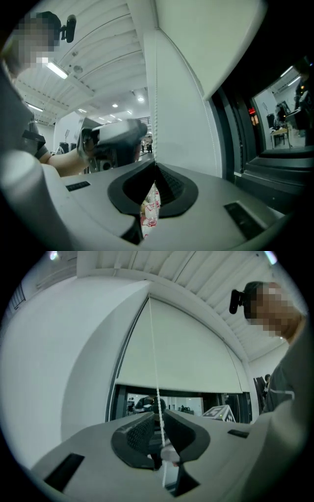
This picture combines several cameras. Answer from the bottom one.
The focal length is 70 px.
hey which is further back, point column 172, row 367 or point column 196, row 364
point column 196, row 364
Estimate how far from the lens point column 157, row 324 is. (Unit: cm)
~48.6 centimeters
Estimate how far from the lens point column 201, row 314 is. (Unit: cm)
~85.6 centimeters
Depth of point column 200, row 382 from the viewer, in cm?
~42.5 centimeters
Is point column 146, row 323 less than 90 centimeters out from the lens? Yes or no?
yes
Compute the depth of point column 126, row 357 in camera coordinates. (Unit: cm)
~30.9 centimeters
